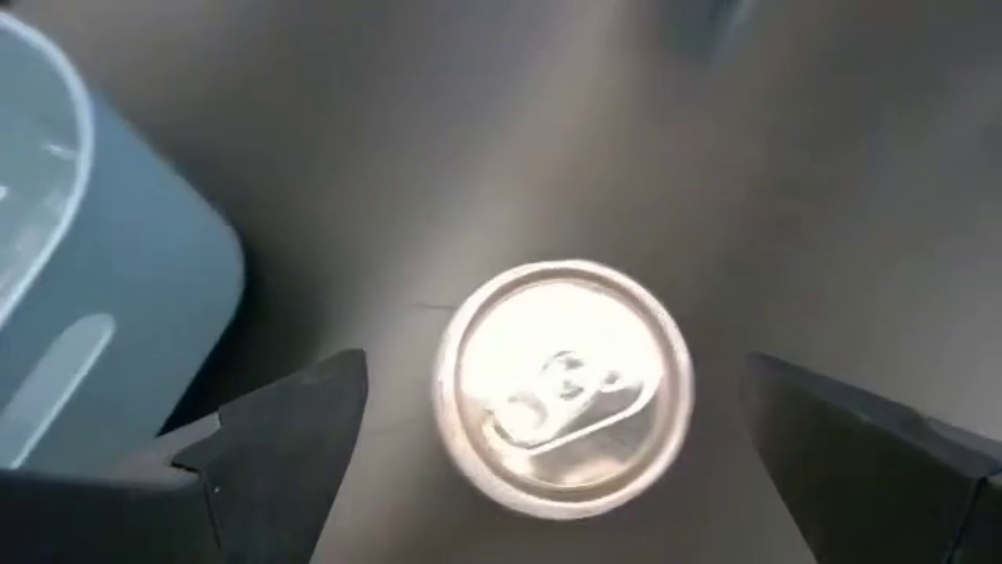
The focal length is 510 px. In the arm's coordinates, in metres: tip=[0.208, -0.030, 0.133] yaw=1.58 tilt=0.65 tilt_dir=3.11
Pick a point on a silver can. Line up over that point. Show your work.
Silver can: pixel (565, 394)
Where the gripper would land: (523, 411)
Error right in the picture ≈ 0.019 m
Error up in the picture ≈ 0.008 m
Picture right, in the arm's axes = (cos(yaw), sin(yaw)) = (cos(1.58), sin(1.58)) = (-0.009, 1.000)
Picture up, in the arm's axes = (-sin(yaw), cos(yaw)) = (-1.000, -0.009)
Move = error right · picture right + error up · picture up = 0.019 · (-0.009, 1.000) + 0.008 · (-1.000, -0.009) = (-0.008, 0.019) m
New position = tip + move = (0.208, -0.030) + (-0.008, 0.019) = (0.200, -0.011) m
Length of the move = √((-0.008)² + 0.019²) = 0.021 m
Lined up before the move (within 0.02 m)? 0.021 ≥ 0.02, so no
